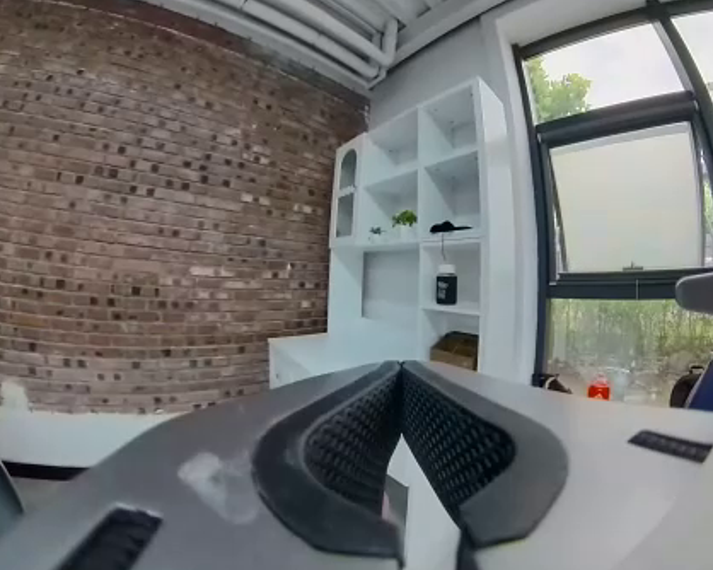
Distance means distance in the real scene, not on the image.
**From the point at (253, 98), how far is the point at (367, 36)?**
99.2 cm

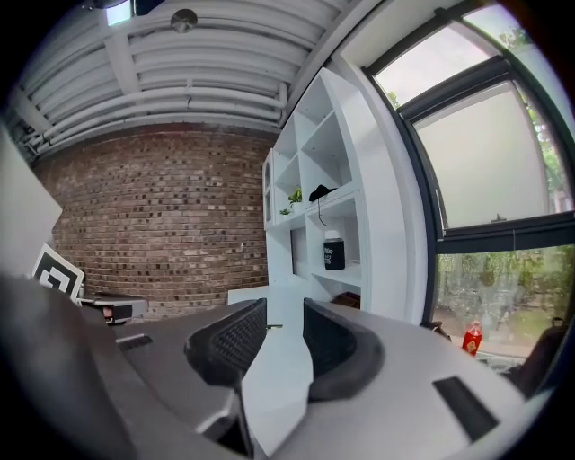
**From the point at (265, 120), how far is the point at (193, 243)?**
145.8 cm

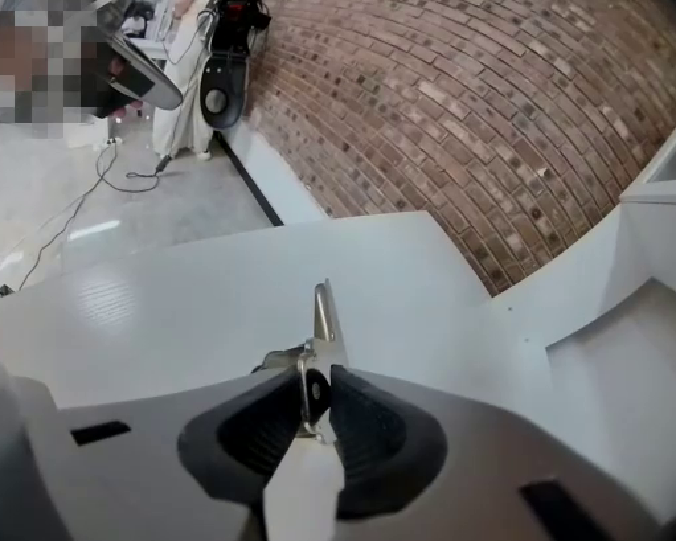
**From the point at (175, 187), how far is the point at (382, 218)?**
137.2 cm

